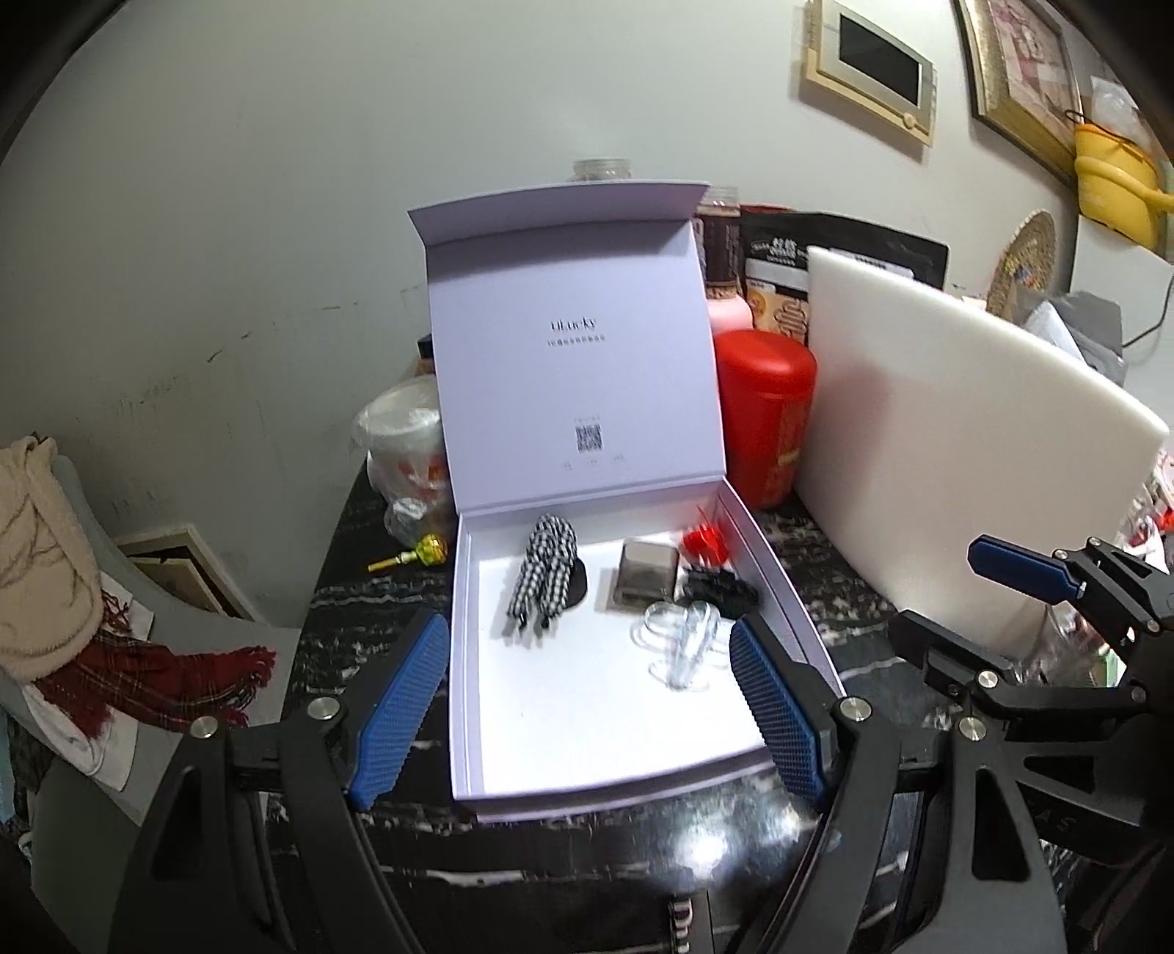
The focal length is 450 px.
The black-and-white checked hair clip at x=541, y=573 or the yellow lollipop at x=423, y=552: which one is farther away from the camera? My answer is the yellow lollipop.
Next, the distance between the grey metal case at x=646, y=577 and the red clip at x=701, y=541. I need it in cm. About 6.7 cm apart.
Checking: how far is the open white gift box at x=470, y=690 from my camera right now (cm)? Depth: 27.0 cm.
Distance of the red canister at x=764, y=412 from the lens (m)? That's 0.344 m.
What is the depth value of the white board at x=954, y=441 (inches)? 9.0 in, roughly.
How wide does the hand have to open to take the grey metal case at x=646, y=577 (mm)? 43 mm
